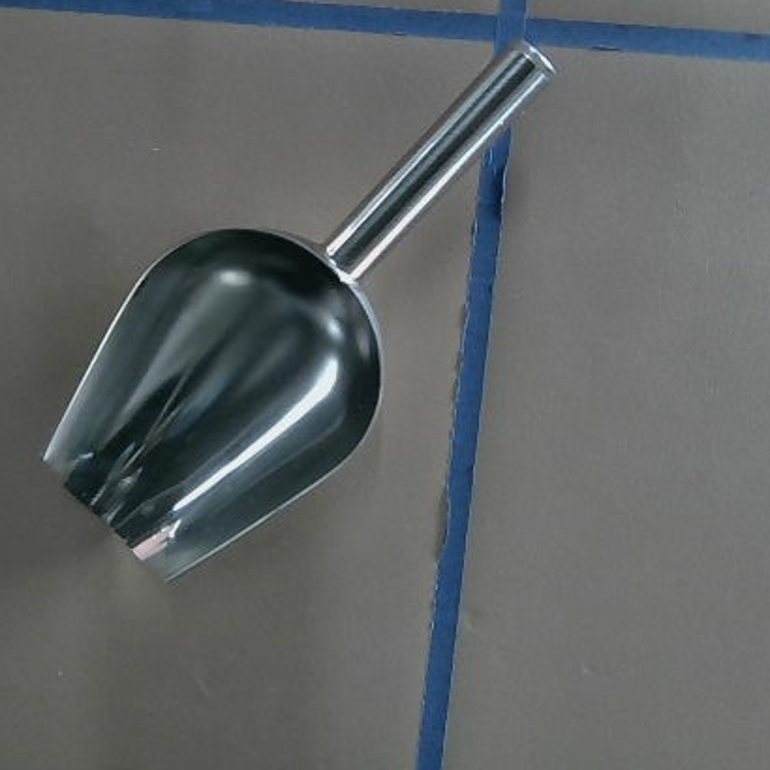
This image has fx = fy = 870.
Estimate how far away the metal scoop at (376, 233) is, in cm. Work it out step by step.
True size ≈ 23.4 cm
Opposite edges: (96, 514), (547, 62)
Size in the image = √((547 − 96)² + (514 − 62)²) = 639 px
Depth = focal length × true size ÷ size in the image = 870 × 23.4 ÷ 639 = 31.9 cm
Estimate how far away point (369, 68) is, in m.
0.336
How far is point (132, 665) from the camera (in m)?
0.359
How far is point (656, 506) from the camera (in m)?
0.335
